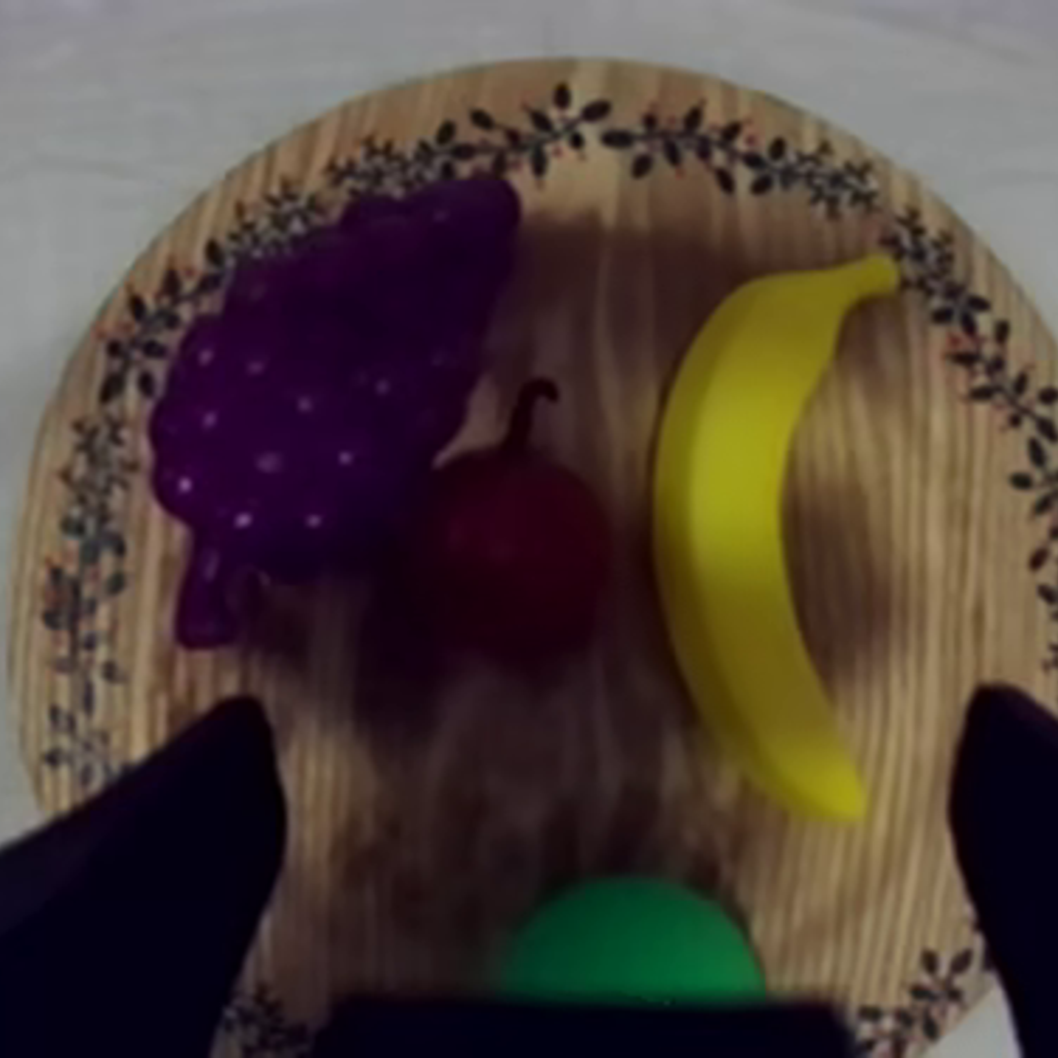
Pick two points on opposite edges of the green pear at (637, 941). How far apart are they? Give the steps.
Actual span ≈ 5.5 cm
Edge pixels: (510, 941), (747, 941)
Span in pixels = 747 − 510 = 237 px
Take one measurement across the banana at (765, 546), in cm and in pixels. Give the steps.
Actual span ≈ 12.8 cm
Edge pixels: (751, 785), (781, 274)
Span in pixels = √((781 − 751)² + (785 − 274)²) = 512 px
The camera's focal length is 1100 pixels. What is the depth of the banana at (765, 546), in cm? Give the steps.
Depth = focal length × actual span / span in pixels = 1100 × 12.8 / 512 = 27.5 cm
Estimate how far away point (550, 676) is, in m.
0.279
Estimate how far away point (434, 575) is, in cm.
23.9
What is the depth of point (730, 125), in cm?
28.2
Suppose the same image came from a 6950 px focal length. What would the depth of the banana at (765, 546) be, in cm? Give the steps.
Depth = focal length × actual span / span in pixels = 6950 × 12.8 / 512 = 173.8 cm
